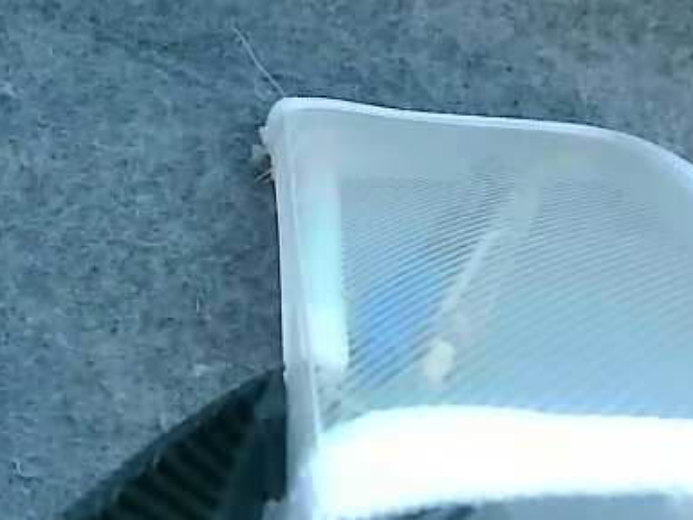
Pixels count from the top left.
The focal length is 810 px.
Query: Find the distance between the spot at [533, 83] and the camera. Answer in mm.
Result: 297 millimetres or so.
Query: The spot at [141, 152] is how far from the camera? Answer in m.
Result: Maybe 0.291 metres.
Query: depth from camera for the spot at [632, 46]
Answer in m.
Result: It's 0.299 metres away.
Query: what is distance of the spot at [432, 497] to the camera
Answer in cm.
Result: It's 9.7 centimetres away.
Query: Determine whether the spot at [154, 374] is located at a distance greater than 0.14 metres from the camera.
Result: Yes.
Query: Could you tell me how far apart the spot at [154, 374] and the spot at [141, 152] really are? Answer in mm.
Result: Roughly 80 millimetres.
